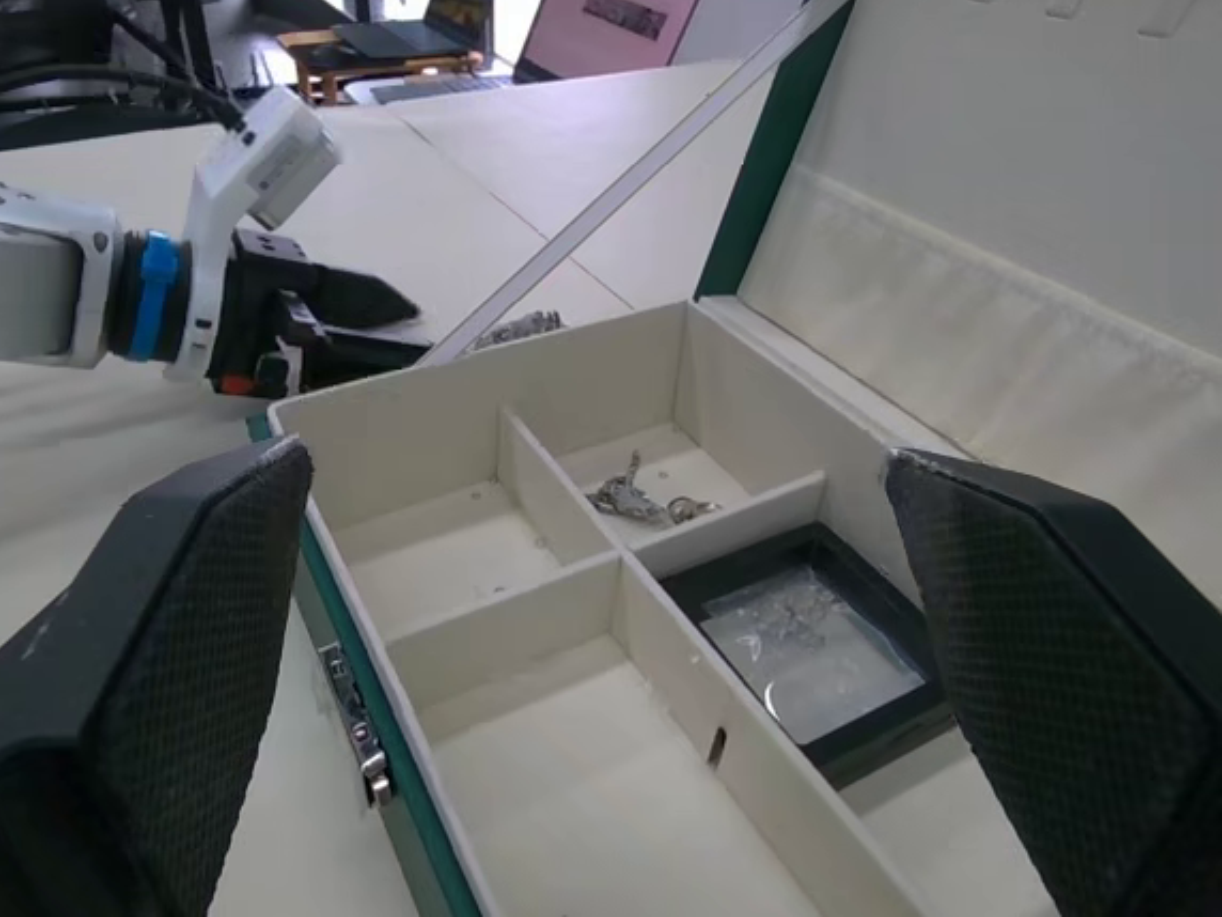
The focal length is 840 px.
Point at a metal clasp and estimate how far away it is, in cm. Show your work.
Pixel: (370, 755)
Edges: (332, 644), (385, 804)
Apparent size = √((385 - 332)² + (804 - 644)²) = 169 px
Real size ≈ 3.7 cm
Depth = focal length · real size / apparent size = 840 · 3.7 / 169 = 18.4 cm
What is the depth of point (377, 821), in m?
0.214
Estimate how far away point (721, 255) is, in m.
0.315
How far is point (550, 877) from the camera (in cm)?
20.1
